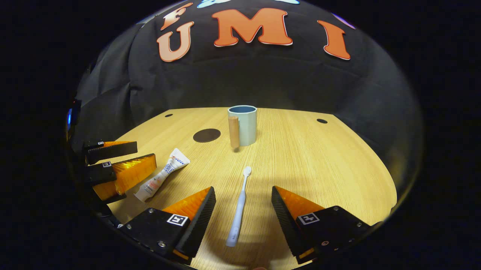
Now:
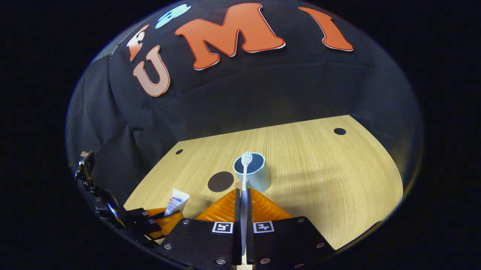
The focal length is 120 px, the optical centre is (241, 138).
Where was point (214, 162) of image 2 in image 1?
[201, 124]
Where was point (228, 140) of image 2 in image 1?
[219, 112]
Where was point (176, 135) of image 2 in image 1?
[169, 102]
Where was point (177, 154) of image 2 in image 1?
[166, 117]
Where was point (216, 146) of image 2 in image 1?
[206, 114]
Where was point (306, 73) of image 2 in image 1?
[303, 69]
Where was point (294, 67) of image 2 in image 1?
[295, 63]
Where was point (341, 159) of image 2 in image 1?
[321, 136]
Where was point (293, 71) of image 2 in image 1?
[293, 65]
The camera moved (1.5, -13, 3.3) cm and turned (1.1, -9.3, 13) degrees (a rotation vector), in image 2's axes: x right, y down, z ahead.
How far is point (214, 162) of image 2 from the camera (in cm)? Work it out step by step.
In image 1: (201, 124)
Lens distortion: too large to triangulate
Depth by eye ~ 42.2 cm
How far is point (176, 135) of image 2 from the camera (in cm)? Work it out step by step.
In image 1: (169, 102)
Lens distortion: too large to triangulate
Depth by eye ~ 66.4 cm
